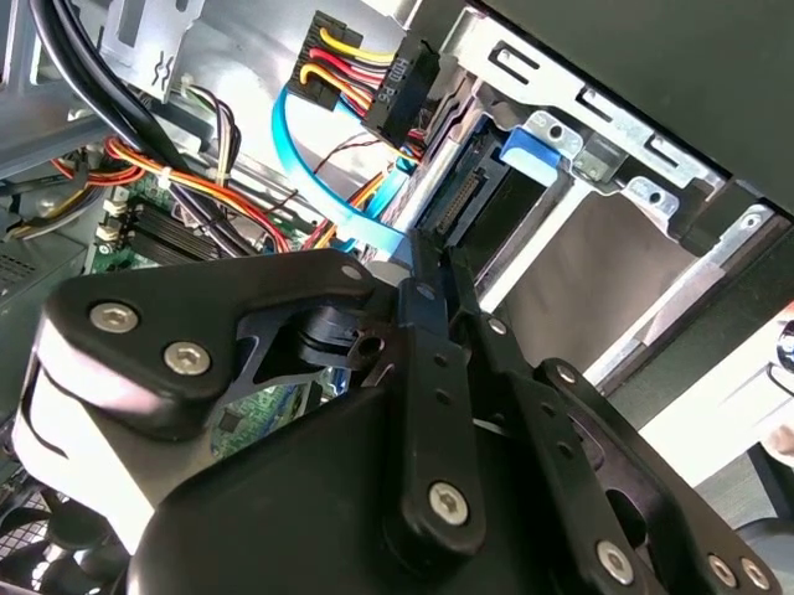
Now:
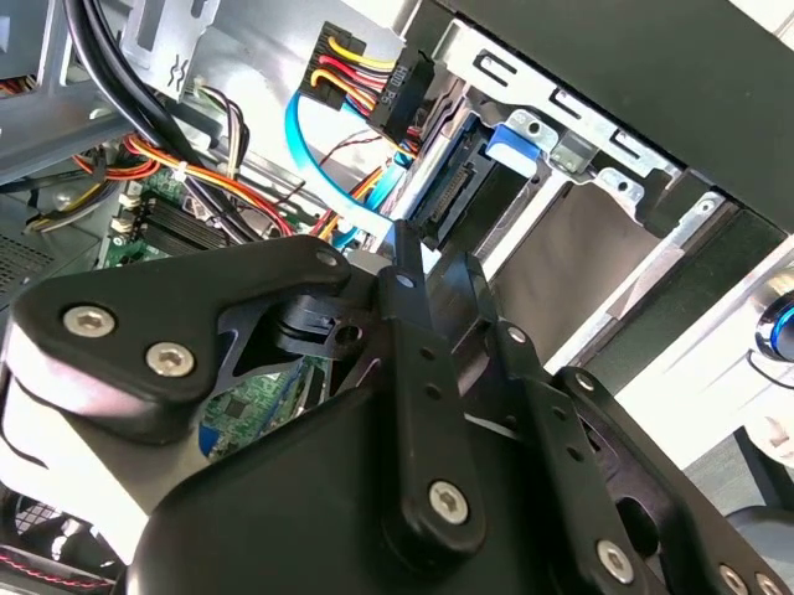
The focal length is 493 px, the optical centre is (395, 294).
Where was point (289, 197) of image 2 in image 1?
[285, 203]
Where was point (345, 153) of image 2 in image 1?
[344, 156]
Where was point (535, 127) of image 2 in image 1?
[557, 130]
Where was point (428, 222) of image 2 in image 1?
[434, 233]
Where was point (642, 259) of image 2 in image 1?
[675, 279]
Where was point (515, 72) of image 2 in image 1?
[537, 67]
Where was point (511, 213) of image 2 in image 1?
[527, 226]
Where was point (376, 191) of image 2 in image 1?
[377, 198]
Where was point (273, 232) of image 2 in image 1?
[267, 241]
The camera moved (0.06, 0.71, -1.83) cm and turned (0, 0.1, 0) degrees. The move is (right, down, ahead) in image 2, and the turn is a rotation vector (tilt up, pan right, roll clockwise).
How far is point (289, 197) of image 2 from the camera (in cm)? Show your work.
Same point in image 1: (285, 203)
Lens distortion: small
Corrected for the turn = (285, 203) rotated by (0, -0.1, 0) degrees = (284, 203)
Parallax in y = 203 - 197 = 6 px, too small to triangulate
Depth ≈ 33.6 cm
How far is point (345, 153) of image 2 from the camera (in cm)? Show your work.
Same point in image 1: (344, 156)
Lens distortion: small
Corrected for the turn = (344, 156) rotated by (0, -0.1, 0) degrees = (343, 156)
Parallax in y = 156 - 153 = 3 px, too small to triangulate
Depth ≈ 32.1 cm
